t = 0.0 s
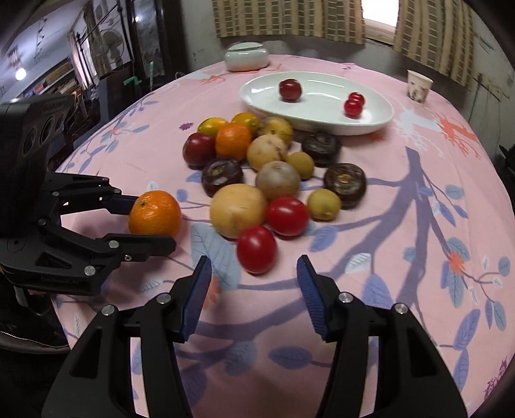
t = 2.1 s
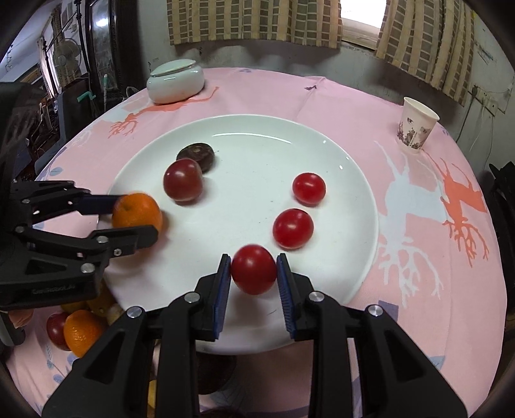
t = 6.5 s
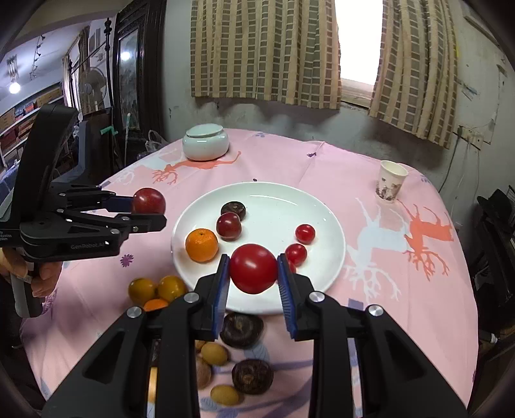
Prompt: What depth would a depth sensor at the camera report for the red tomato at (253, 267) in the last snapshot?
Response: 10.8 cm

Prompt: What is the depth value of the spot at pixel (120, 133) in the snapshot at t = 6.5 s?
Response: 137.6 cm

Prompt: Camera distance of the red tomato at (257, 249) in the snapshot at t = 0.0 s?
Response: 12.5 cm

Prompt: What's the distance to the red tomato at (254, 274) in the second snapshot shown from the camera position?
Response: 10.7 cm

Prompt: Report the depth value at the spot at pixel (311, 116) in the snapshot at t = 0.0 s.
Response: 26.3 cm

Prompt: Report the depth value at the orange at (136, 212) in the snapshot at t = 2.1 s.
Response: 13.6 cm

